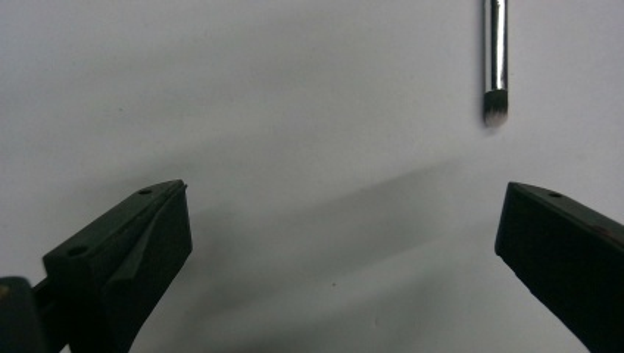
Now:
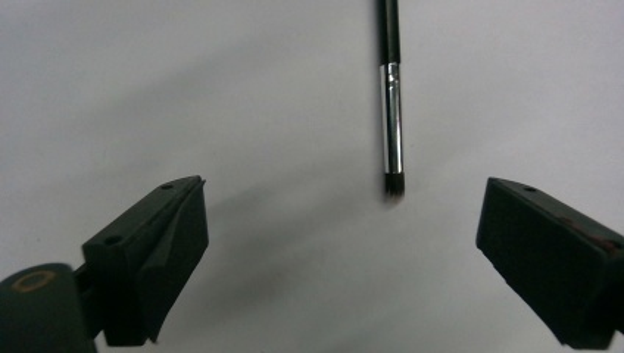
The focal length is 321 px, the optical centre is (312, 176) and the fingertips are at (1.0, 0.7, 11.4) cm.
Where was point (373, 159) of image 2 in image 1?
[473, 81]
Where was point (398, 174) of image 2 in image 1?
[501, 90]
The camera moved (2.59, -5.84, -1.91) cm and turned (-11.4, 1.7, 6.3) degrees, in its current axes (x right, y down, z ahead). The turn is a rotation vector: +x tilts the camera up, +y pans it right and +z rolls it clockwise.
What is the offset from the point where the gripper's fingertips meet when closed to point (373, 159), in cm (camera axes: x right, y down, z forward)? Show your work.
Match in image 1: (473, 81)
Lens distortion: small
Corrected for the turn = (473, 81) rotated by (11.4, -1.7, -6.3) degrees = (459, -10)
Shift in y = -10 - 159 = -169 px
Pixels from centre = -10 - 176 = -186 px
Depth = (focal length · move down - pixels from centre · move ahead) / shift = (321 · (-5.84) - (-186) · (-1.91)) / (-169) = (-1874.64 - 355.26) / (-169) = -2229.9 / (-169) = 13.2 cm
Right of the camera = (x - centre x) · depth / focal length = (373 - 312) · 13.2 / 321 = 2.5 cm
Down from the camera = (y - centre y) · depth / focal length = (159 - 176) · 13.2 / 321 = -0.7 cm
From the fingertips = (right, down, depth) - fingertips = (2.5, -0.7, 13.2) - (1.0, 0.7, 11.4) = (1.5, -1.4, 1.8) cm
Between the fingers? no
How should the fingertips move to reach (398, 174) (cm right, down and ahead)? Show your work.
Match in image 1: (501, 90)
Lens distortion: small
Corrected for the turn = (501, 90) rotated by (11.4, -1.7, -6.3) degrees = (489, -3)
Shift in y = -3 - 174 = -177 px
Pixels from centre = -3 - 176 = -179 px
Depth = (focal length · move down - pixels from centre · move ahead) / shift = (321 · (-5.84) - (-179) · (-1.91)) / (-177) = (-1874.64 - 341.89) / (-177) = -2216.53 / (-177) = 12.5 cm
Right of the camera = (x - centre x) · depth / focal length = (398 - 312) · 12.5 / 321 = 3.3 cm
Down from the camera = (y - centre y) · depth / focal length = (174 - 176) · 12.5 / 321 = -0.1 cm
From the fingertips = (right, down, depth) - fingertips = (3.3, -0.1, 12.5) - (1.0, 0.7, 11.4) = (2.3, -0.8, 1.1) cm
Between the fingers? maybe
